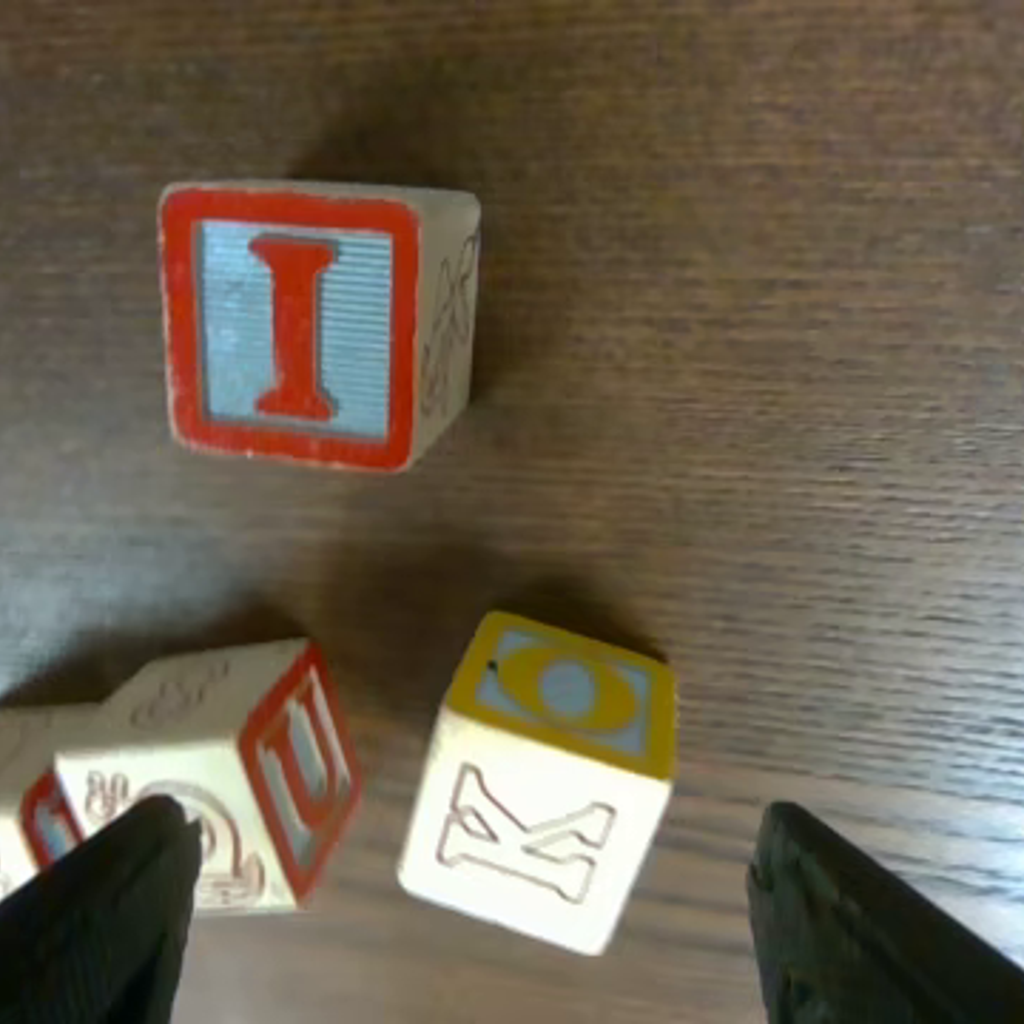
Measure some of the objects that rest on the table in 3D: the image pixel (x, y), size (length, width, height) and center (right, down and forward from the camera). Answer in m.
- wooden alphabet block: [308, 322]; [0.031, 0.030, 0.031]; [-0.021, -0.025, 0.115] m
- wooden alphabet block: [541, 800]; [0.030, 0.029, 0.032]; [0.005, 0.035, 0.131] m

